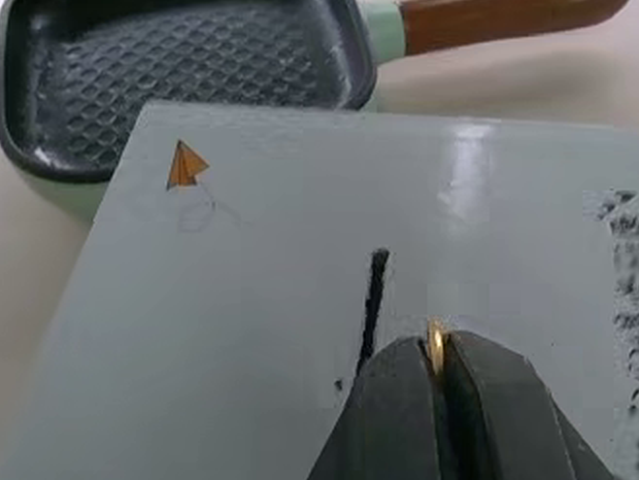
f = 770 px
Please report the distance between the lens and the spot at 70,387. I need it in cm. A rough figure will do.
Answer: Around 14 cm.
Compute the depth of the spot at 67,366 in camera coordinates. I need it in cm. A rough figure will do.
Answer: Around 15 cm.
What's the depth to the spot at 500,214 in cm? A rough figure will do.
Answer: Around 16 cm.
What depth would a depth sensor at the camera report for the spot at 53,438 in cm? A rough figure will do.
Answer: Around 14 cm.
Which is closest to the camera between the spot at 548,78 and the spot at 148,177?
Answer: The spot at 148,177.
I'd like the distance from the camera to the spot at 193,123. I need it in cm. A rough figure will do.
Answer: Around 19 cm.
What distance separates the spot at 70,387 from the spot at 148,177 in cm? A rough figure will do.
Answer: Around 5 cm.
